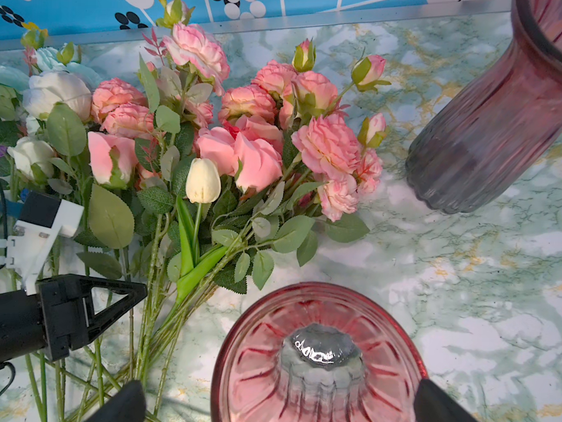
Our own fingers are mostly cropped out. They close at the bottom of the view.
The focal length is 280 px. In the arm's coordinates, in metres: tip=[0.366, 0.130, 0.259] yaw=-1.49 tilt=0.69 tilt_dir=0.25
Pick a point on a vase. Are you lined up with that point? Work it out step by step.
Vase: at (517, 113)
Going straight down, the gripper lands at: (301, 329)
Offset right in the picture ≈ 0.152 m
Offset up in the picture ≈ 0.147 m
Picture right, in the arm's axes = (cos(yaw), sin(yaw)) = (cos(-1.49), sin(-1.49)) = (0.081, -0.997)
Picture up, in the arm's axes = (-sin(yaw), cos(yaw)) = (0.997, 0.081)
Move = offset right * picture right + offset up * picture up = 0.152 * (0.081, -0.997) + 0.147 * (0.997, 0.081) = (0.159, -0.140) m
Target = tip + move = (0.366, 0.130) + (0.159, -0.140) = (0.525, -0.010) m
Length of the move = sqrt(0.159^2 + (-0.140)^2) = 0.212 m
Lined up (within 0.02 m)? 0.212 >= 0.02, so no
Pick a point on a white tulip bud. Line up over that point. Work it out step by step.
White tulip bud: at (203, 185)
Going straight down, the gripper lands at: (301, 329)
Offset right in the picture ≈ -0.093 m
Offset up in the picture ≈ 0.137 m
Picture right, in the arm's axes = (cos(yaw), sin(yaw)) = (cos(-1.49), sin(-1.49)) = (0.081, -0.997)
Picture up, in the arm's axes = (-sin(yaw), cos(yaw)) = (0.997, 0.081)
Move = offset right * picture right + offset up * picture up = -0.093 * (0.081, -0.997) + 0.137 * (0.997, 0.081) = (0.129, 0.104) m
Target = tip + move = (0.366, 0.130) + (0.129, 0.104) = (0.495, 0.234) m
Length of the move = sqrt(0.129^2 + 0.104^2) = 0.166 m
Lined up before moving (within 0.02 m)? 0.166 >= 0.02, so no
